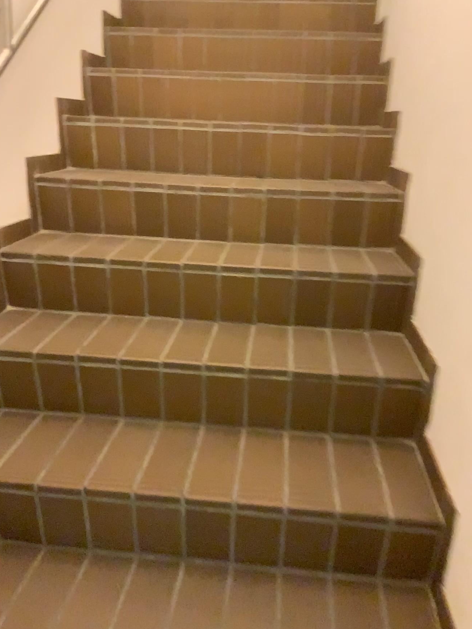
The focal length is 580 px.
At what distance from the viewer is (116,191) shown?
72.5 inches

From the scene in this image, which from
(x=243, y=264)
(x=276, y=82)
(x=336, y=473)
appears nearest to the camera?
(x=336, y=473)

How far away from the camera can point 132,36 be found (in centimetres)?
250

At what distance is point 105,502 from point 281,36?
207cm

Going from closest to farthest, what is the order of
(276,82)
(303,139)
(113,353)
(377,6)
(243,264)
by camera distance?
(113,353) < (243,264) < (303,139) < (276,82) < (377,6)

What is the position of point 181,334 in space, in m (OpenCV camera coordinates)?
(-0.15, 0.05, 1.58)

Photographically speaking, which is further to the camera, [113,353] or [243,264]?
[243,264]

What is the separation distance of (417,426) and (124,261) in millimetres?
901

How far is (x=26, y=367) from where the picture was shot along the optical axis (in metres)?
1.46

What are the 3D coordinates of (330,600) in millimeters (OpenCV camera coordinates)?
(193, 582, 1195)

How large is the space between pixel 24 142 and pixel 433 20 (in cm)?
125

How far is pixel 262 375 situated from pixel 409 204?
0.77 metres

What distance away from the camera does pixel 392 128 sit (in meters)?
2.09

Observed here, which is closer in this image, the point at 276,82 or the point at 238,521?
the point at 238,521

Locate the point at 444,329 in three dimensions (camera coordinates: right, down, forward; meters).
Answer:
(0.48, 0.03, 1.33)

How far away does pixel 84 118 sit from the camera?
6.80ft

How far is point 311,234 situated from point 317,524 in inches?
36.8

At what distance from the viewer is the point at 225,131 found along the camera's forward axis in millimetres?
2016

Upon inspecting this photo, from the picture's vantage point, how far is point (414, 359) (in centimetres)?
149

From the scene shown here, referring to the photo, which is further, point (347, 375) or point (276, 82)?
point (276, 82)

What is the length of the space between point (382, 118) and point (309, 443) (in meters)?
1.35

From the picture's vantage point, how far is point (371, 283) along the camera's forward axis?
1558 mm

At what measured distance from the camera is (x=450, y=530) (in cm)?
115
